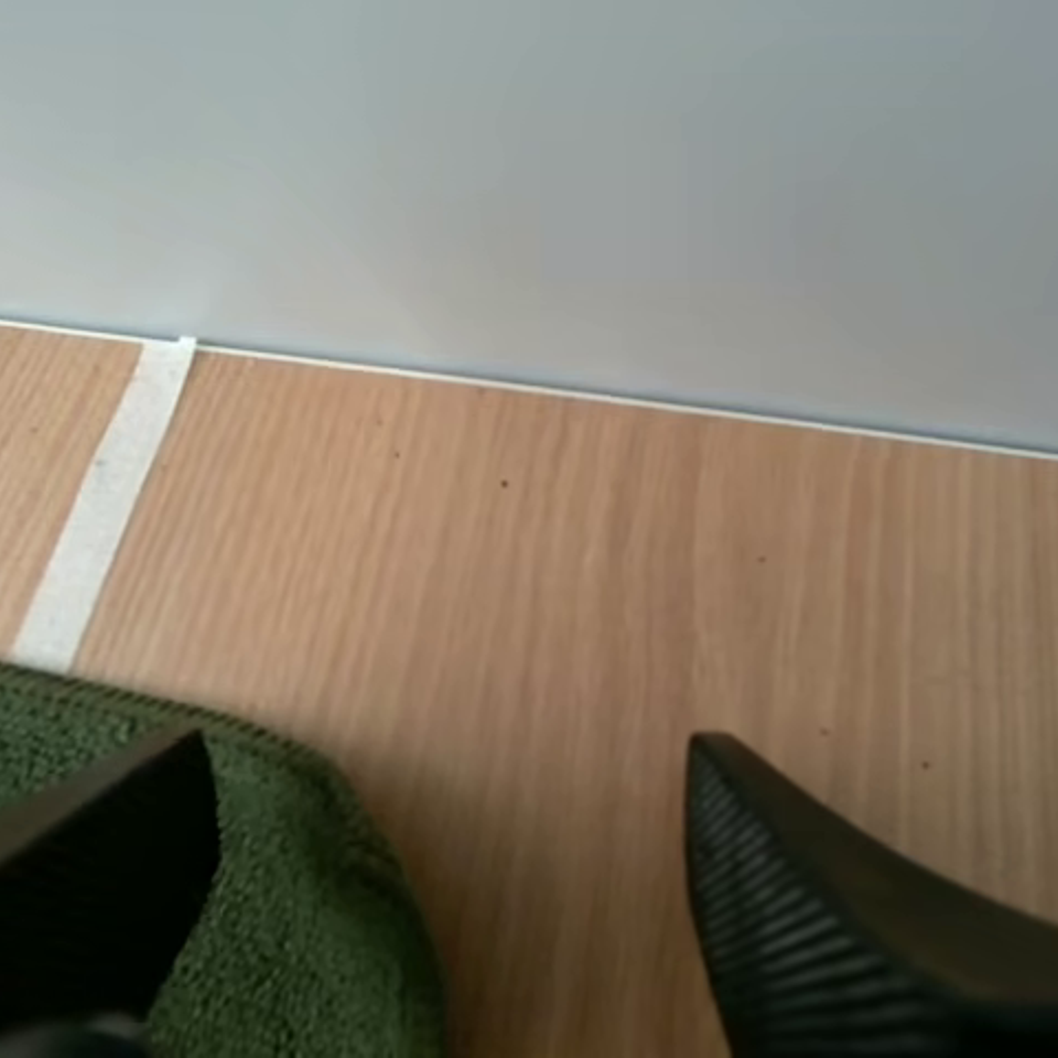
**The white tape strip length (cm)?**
Roughly 6.6cm

